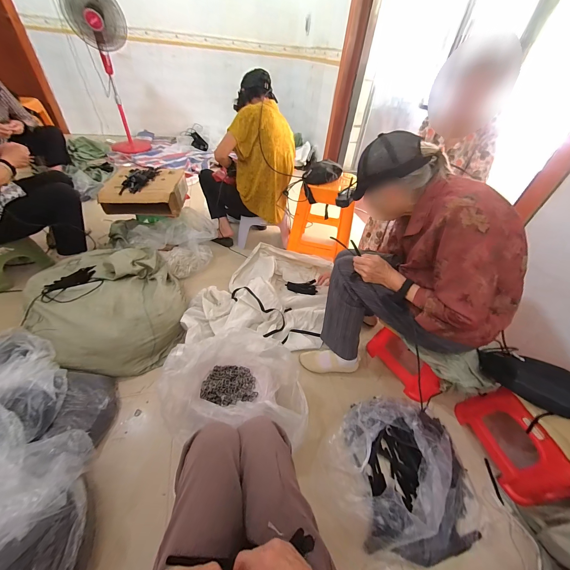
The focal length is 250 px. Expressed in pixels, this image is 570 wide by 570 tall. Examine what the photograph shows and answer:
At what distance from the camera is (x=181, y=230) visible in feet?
5.193

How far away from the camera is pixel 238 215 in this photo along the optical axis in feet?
5.485

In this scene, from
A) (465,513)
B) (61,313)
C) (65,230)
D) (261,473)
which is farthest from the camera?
(65,230)

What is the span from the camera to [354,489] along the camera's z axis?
0.778 m

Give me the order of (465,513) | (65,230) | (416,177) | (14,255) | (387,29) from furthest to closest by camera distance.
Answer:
(387,29) > (65,230) > (14,255) > (465,513) > (416,177)

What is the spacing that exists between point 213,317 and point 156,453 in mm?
526

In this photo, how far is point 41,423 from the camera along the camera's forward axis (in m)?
0.736

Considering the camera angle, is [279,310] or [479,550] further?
[279,310]

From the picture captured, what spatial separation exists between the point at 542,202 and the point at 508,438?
2.978 ft

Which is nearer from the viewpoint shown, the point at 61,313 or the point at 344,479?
the point at 344,479

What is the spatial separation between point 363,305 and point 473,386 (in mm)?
420

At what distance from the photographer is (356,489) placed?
0.776m

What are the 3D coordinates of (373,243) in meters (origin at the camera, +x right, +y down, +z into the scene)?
(0.454, -0.212, 1.279)

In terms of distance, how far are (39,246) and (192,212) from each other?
31.91 inches

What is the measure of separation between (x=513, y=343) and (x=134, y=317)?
1524mm

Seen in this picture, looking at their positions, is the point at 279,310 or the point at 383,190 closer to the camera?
the point at 383,190

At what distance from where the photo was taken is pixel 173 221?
5.123ft

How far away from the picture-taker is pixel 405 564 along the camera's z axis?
680 millimetres

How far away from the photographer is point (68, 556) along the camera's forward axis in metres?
0.545

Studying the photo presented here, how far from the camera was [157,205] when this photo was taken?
1.398 m

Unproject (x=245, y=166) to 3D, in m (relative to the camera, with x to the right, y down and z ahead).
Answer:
(-0.210, -0.629, 1.324)

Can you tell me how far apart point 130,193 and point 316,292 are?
45.55 inches

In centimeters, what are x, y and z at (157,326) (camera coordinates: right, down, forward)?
(-51.5, 16.8, 100.6)
